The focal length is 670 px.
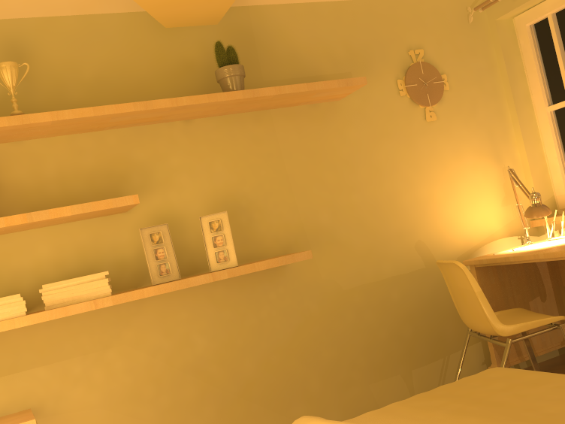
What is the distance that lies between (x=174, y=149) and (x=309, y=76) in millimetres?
882

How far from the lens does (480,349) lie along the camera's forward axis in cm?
385

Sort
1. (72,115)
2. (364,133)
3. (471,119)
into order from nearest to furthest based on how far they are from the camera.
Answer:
(72,115) → (364,133) → (471,119)

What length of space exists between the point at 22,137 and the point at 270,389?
167 centimetres

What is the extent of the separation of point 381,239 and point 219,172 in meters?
0.99

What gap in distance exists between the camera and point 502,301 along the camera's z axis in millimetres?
3752

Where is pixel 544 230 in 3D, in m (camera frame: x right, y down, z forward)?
(1.60, 0.11, 4.10)

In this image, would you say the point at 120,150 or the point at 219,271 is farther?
the point at 120,150

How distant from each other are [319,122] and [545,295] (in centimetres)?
166

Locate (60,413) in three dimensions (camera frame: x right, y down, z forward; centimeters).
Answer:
(-97, 88, 290)

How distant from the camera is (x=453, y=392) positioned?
7.34 feet

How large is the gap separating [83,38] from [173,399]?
5.75ft

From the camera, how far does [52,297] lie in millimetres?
2724

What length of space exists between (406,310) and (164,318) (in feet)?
4.47

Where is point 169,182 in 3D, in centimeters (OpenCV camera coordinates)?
(-55, -14, 323)

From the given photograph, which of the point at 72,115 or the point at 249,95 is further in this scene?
the point at 249,95

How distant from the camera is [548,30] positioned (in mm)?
4009

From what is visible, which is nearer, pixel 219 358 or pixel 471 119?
pixel 219 358

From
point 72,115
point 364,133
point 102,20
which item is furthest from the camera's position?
point 364,133

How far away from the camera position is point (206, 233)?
10.2ft

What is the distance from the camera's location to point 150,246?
9.84 feet

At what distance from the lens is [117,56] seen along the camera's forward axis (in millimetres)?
3210

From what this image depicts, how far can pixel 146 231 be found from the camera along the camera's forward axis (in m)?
3.01
